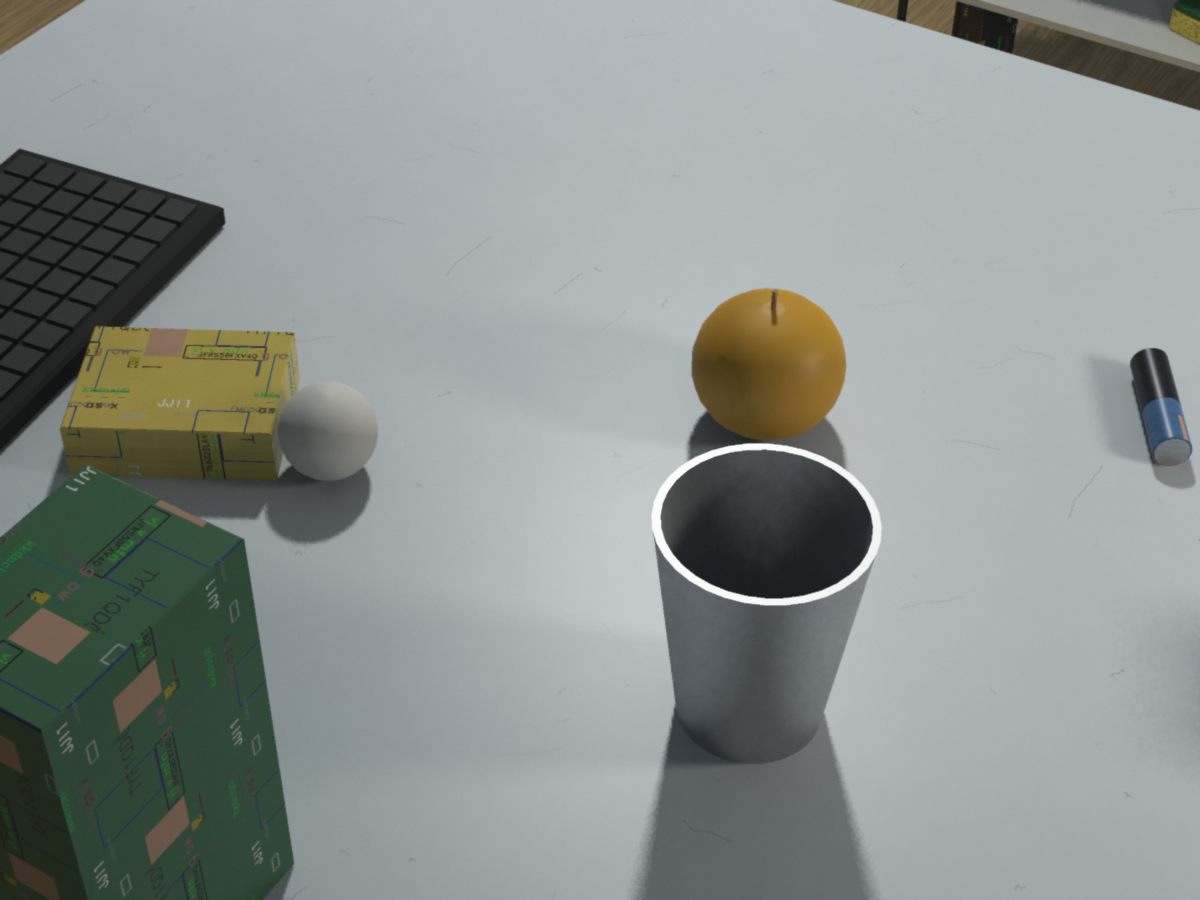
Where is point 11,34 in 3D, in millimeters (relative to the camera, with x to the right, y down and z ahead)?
(-717, -506, 2443)

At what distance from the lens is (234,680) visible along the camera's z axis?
67.3 centimetres

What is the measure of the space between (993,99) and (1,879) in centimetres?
73.9

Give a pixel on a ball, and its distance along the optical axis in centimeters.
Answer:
(328,431), 89.0 centimeters

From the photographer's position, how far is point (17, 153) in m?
1.087

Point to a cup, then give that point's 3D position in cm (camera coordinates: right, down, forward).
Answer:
(765, 549), at (6.7, 4.0, 81.0)

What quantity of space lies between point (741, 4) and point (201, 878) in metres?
0.721

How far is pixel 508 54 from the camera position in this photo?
1193mm

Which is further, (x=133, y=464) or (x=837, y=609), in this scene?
(x=133, y=464)

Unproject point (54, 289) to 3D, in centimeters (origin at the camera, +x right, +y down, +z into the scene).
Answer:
(-27.1, -8.0, 99.5)

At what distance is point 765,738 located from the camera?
78.9 cm

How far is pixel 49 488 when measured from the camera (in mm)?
915

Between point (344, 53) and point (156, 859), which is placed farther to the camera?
point (344, 53)

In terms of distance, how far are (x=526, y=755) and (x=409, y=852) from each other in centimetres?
6.4

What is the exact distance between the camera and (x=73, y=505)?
655mm

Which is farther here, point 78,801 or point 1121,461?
point 1121,461

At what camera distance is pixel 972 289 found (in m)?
1.031

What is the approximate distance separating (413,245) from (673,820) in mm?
392

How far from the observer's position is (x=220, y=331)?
3.127 ft
